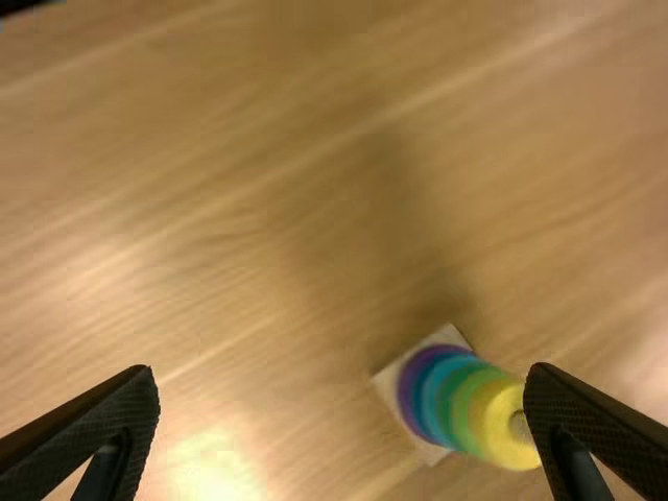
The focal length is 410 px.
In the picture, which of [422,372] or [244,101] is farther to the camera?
[244,101]

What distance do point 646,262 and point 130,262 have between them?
1.587 feet

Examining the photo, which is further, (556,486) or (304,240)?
(304,240)

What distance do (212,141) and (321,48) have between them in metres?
0.142

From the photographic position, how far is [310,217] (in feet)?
1.197

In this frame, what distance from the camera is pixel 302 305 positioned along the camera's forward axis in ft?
1.151

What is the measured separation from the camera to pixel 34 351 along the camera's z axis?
317 millimetres

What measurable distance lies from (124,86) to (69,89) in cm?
4.6

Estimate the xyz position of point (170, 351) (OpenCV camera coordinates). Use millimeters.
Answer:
(-136, 84, 331)

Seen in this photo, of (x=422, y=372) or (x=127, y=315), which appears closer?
(x=422, y=372)

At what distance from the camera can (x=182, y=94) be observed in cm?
36.9

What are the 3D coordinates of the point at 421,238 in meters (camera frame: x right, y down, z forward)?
(0.077, -0.009, 0.375)

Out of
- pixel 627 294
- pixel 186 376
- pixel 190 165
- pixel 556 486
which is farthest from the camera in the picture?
pixel 627 294

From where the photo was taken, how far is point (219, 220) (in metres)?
0.354

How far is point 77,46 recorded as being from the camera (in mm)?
364

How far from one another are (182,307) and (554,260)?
13.50 inches

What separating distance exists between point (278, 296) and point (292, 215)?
0.239 ft

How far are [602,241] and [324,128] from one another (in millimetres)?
294

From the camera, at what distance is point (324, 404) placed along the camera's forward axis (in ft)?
1.112

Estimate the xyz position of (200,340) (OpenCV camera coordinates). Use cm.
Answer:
(-11.2, 7.6, 33.5)

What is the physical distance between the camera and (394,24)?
41.1 centimetres

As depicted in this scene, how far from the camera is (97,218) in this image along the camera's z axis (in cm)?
34.1

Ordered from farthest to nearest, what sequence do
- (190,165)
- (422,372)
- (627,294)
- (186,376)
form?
(627,294) > (190,165) > (186,376) > (422,372)
